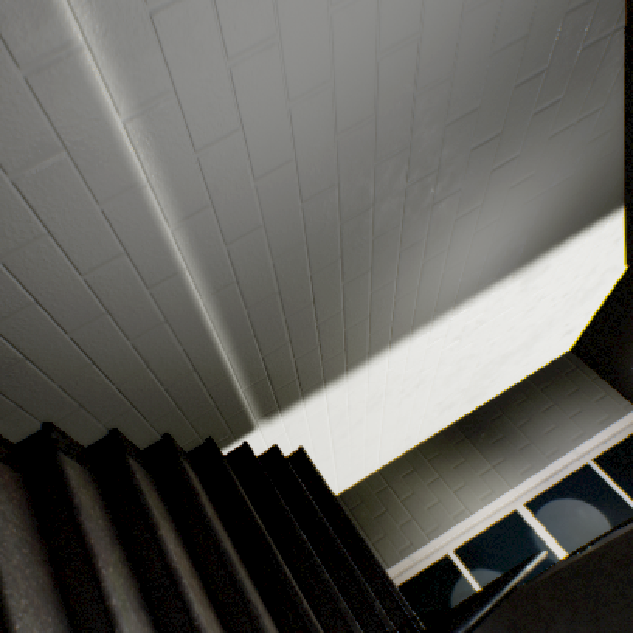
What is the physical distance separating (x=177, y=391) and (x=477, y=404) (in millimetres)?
4124

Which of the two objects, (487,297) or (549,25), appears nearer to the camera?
(549,25)

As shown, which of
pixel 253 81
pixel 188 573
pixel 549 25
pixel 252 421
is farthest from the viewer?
pixel 252 421

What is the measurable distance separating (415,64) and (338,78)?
31 cm

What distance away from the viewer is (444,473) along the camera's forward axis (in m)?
5.29

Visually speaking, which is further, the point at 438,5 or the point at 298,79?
the point at 438,5

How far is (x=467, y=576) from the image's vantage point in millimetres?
4831

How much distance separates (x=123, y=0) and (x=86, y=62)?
16 centimetres

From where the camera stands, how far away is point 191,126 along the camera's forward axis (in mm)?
1501

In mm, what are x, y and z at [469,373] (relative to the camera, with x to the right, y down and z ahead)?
(1346, 546, 4661)

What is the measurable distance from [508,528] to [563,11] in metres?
4.55

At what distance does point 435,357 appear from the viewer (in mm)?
3915

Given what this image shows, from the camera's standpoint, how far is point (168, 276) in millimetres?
1816

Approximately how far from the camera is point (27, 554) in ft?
4.86

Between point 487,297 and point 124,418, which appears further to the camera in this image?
point 487,297

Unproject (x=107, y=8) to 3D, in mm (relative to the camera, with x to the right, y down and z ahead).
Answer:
(-485, -695, 1192)

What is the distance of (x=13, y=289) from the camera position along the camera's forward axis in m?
1.47

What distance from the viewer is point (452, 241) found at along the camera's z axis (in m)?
2.83

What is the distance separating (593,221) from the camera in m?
3.73

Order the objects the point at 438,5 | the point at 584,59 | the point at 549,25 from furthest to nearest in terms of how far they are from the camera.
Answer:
the point at 584,59, the point at 549,25, the point at 438,5

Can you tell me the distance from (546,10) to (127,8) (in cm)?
155

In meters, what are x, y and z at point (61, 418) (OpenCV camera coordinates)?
(-1.10, 0.44, 1.97)

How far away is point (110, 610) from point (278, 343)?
144cm
